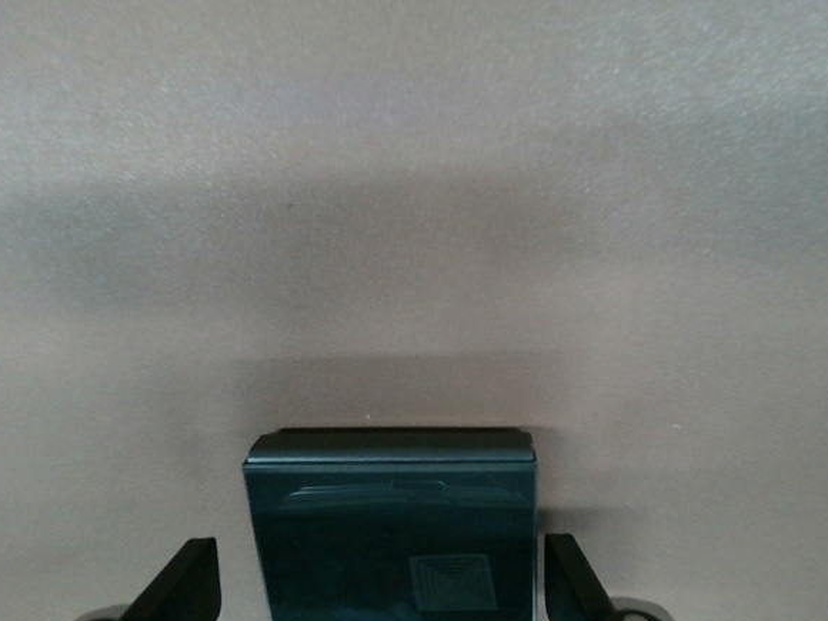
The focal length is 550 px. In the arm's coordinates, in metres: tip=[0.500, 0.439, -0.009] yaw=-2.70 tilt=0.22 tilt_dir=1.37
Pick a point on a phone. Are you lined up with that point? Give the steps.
Phone: at (387, 557)
Going straight down, the gripper lands at: (382, 545)
Offset right in the picture: about 0.007 m
Offset up in the picture: about 0.019 m, ignoring height (the point only appears below the landing spot because of the viewpoint)
Picture right, in the arm's axes = (cos(yaw), sin(yaw)) = (cos(-2.70), sin(-2.70)) = (-0.904, -0.427)
Picture up, in the arm's axes = (-sin(yaw), cos(yaw)) = (0.427, -0.904)
Move = offset right * picture right + offset up * picture up = 0.007 * (-0.904, -0.427) + 0.019 * (0.427, -0.904) = (0.002, -0.020) m
Target = tip + move = (0.500, 0.439) + (0.002, -0.020) = (0.502, 0.419) m
Length of the move = sqrt(0.002^2 + (-0.020)^2) = 0.02010 m
Lined up (within 0.02 m)? 0.02010 >= 0.02, so no
